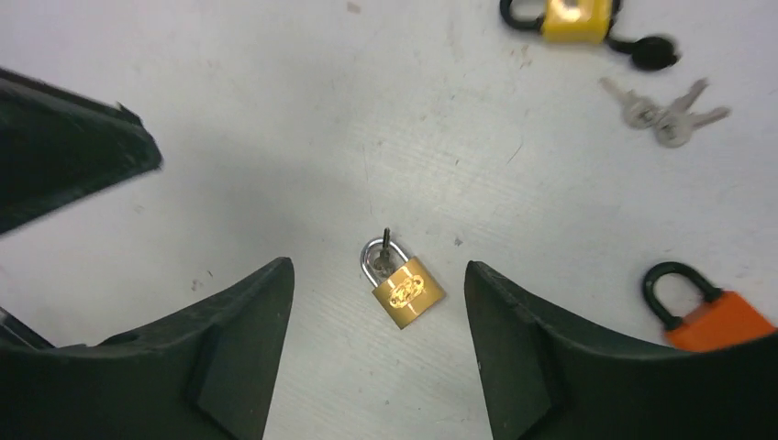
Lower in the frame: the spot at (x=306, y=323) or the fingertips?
The spot at (x=306, y=323) is lower in the frame.

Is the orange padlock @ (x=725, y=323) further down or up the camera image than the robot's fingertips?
In the camera image, the orange padlock @ (x=725, y=323) appears further down.

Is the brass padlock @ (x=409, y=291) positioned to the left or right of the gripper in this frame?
Should be right.

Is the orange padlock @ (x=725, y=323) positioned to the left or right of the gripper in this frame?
Should be right.

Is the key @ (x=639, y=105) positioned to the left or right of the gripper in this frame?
Should be right.

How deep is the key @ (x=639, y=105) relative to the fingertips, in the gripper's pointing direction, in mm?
121 millimetres more.

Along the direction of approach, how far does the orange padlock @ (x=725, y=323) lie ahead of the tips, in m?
Looks like 0.006 metres.

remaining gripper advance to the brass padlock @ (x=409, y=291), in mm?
44 millimetres along the approach axis.

